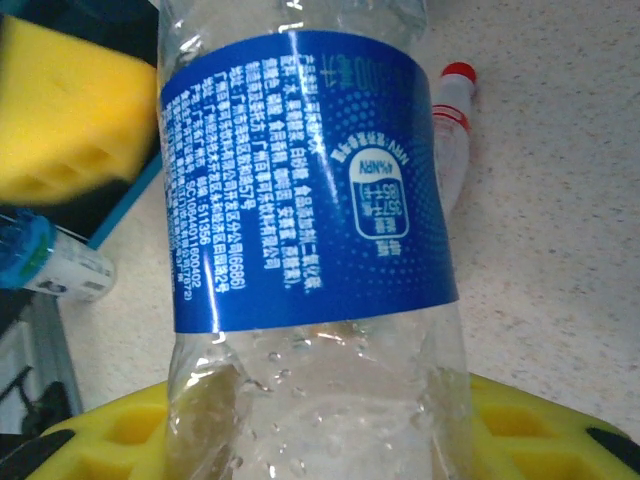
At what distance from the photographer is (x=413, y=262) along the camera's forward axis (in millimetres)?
61

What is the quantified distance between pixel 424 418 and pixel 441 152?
0.780ft

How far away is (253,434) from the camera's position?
0.057 meters

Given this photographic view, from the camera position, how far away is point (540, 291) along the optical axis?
24.3cm

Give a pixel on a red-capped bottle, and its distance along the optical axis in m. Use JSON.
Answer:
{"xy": [450, 130], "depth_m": 0.283}

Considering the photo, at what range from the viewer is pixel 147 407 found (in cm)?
7.1

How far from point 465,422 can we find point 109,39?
2.082ft

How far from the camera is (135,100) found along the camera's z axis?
106 mm

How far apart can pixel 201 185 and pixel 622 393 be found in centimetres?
24.2

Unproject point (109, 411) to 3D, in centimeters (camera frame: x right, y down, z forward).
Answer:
(-3.8, 3.0, 6.9)

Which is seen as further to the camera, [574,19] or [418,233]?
[574,19]

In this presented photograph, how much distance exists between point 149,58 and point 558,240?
1.895 ft

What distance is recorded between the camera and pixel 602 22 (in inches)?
11.87

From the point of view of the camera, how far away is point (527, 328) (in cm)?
23.7

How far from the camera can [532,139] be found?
0.289 metres

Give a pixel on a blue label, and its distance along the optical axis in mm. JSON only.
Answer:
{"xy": [310, 190], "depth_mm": 56}

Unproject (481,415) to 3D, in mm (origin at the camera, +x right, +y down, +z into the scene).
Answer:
(28, 30, 68)

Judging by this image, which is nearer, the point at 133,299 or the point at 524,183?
the point at 524,183

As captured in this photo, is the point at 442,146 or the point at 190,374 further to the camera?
the point at 442,146
